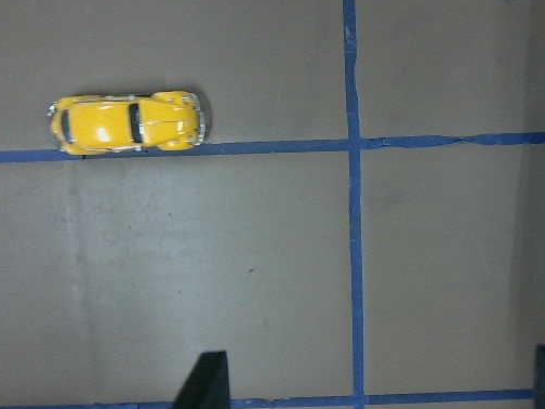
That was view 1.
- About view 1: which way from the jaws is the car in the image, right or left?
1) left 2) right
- 1
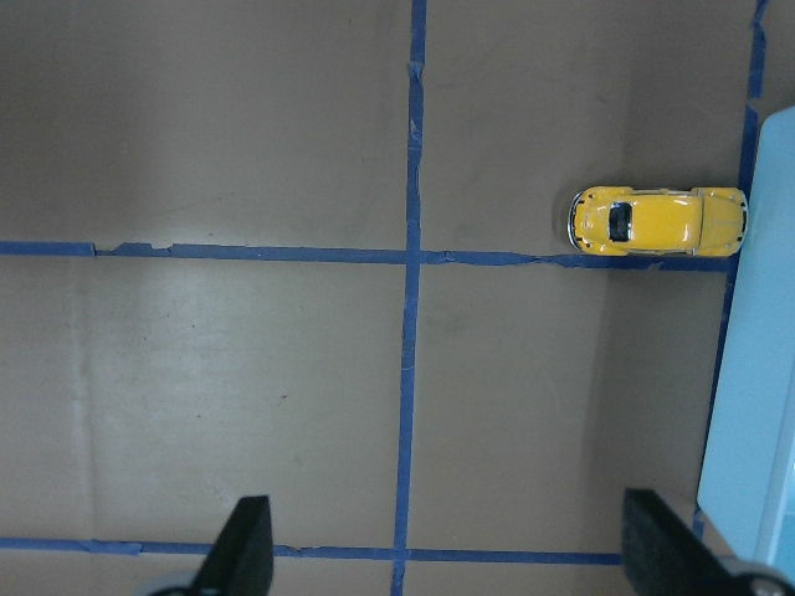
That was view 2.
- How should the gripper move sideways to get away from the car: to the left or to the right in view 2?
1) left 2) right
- 1
